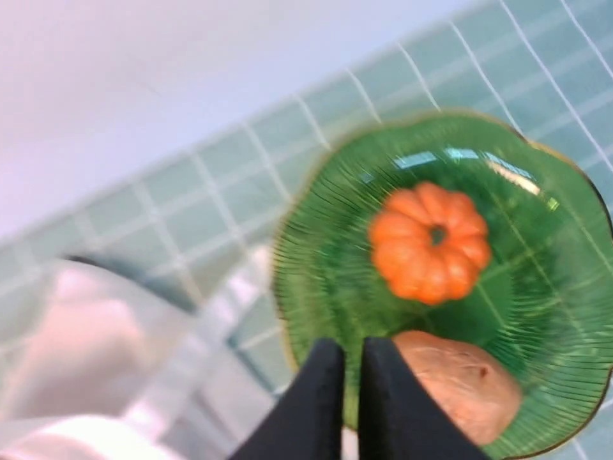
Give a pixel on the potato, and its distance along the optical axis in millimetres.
[461, 384], 354 millimeters
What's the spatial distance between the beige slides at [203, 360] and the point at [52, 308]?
No beige slides in view, so I can't say.
